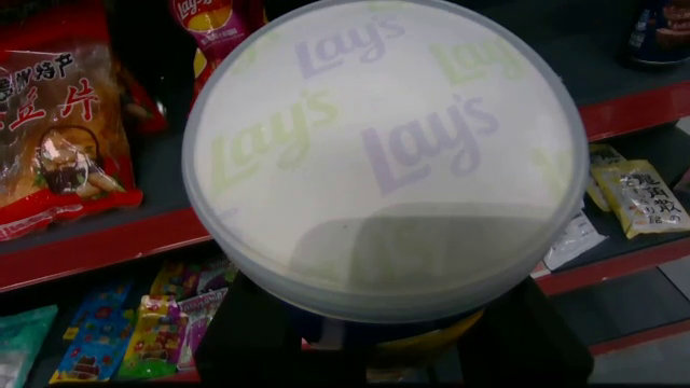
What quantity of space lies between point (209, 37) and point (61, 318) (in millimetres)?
754

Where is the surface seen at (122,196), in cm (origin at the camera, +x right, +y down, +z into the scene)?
(-23.4, -0.3, 35.7)

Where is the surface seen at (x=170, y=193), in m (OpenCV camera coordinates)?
(-0.186, -0.006, 0.363)

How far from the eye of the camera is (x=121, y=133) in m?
0.40

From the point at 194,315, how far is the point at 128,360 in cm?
15.6

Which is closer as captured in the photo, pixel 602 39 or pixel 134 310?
pixel 602 39

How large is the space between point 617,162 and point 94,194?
3.213ft

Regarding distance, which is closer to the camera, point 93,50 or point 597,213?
point 93,50

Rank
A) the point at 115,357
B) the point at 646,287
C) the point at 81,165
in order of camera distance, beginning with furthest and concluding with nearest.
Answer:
the point at 646,287, the point at 115,357, the point at 81,165

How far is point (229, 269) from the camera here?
2.576 feet

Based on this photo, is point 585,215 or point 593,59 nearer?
point 593,59

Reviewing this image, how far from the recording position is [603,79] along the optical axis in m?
0.37

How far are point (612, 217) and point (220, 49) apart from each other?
0.81 meters

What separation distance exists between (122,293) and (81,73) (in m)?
0.57

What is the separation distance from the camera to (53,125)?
36.4 centimetres

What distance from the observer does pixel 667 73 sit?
1.166ft

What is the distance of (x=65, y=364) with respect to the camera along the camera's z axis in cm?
70.1

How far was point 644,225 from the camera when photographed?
687mm

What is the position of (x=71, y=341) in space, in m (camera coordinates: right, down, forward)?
(-0.595, 0.306, 0.736)

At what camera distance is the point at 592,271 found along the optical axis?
677 millimetres

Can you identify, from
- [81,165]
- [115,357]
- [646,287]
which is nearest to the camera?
[81,165]

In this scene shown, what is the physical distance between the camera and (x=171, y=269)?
2.632 ft

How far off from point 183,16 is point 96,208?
252mm
